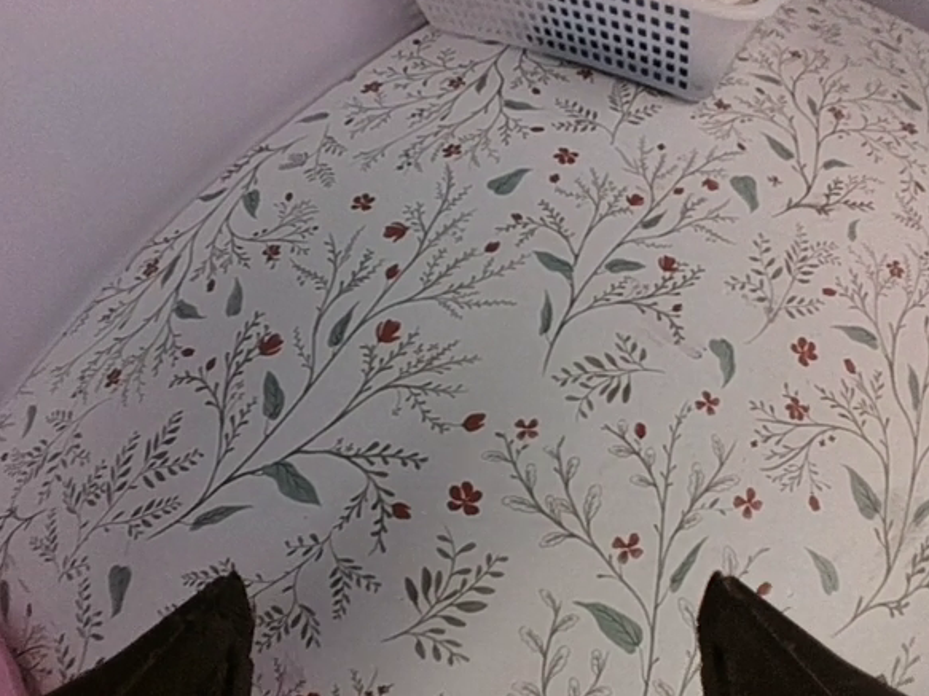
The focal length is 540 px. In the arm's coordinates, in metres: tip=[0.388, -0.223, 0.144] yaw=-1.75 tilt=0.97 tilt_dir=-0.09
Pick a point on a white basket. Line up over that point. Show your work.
White basket: at (671, 42)
Spot straight below the gripper: (516, 619)
Error right in the picture ~ 0.123 m
Error up in the picture ~ 0.327 m
Picture right, in the arm's axes = (cos(yaw), sin(yaw)) = (cos(-1.75), sin(-1.75)) = (-0.178, -0.984)
Picture up, in the arm's axes = (-sin(yaw), cos(yaw)) = (0.984, -0.178)
Move = error right * picture right + error up * picture up = 0.123 * (-0.178, -0.984) + 0.327 * (0.984, -0.178) = (0.300, -0.179) m
Target = tip + move = (0.388, -0.223) + (0.300, -0.179) = (0.688, -0.402) m
Length of the move = sqrt(0.300**2 + (-0.179)**2) = 0.349 m
Lined up before the move (within 0.02 m)? 0.349 >= 0.02, so no
